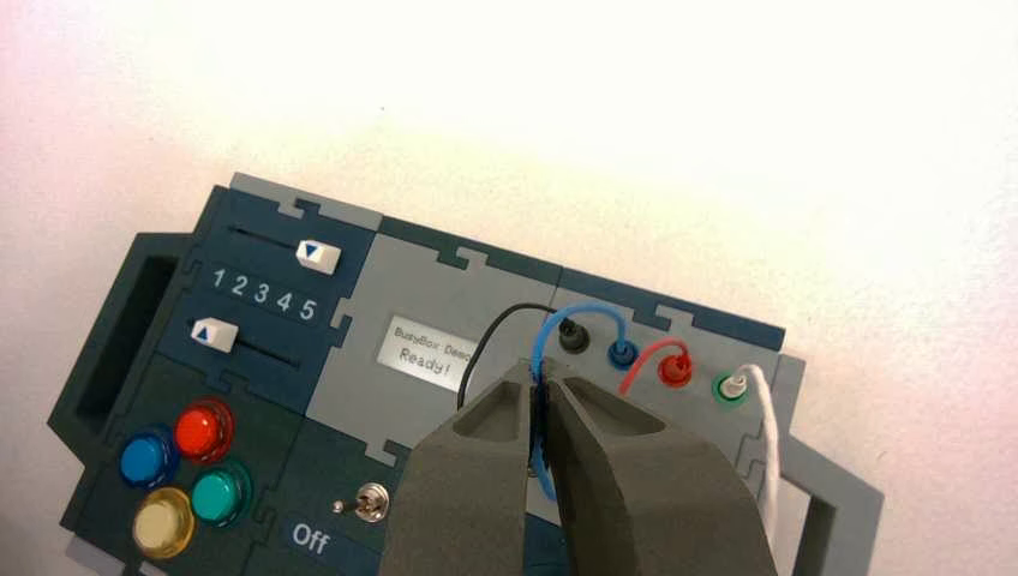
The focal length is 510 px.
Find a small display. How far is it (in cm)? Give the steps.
Position in the image: (424, 348)
Endpoints: (384, 337), (466, 368)
Apparent size = sqrt((466 - 384)^2 + (368 - 337)^2) = 88 px
Real size ≈ 4.5 cm
Distance = focal length * real size / apparent size = 510 * 4.5 / 88 = 26.1 cm
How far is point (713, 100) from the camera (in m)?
0.33
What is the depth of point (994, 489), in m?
0.26
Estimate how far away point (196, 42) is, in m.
0.44
